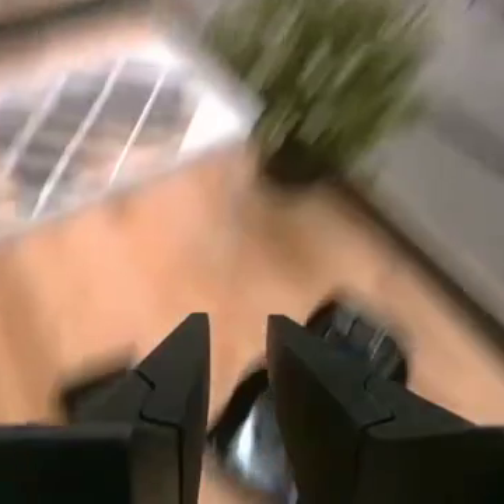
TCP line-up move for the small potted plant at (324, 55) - Right: 0.075 m; up: 0.074 m
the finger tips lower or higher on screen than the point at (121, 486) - Higher
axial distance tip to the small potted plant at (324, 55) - 0.240 m
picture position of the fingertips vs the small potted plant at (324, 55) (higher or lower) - Lower
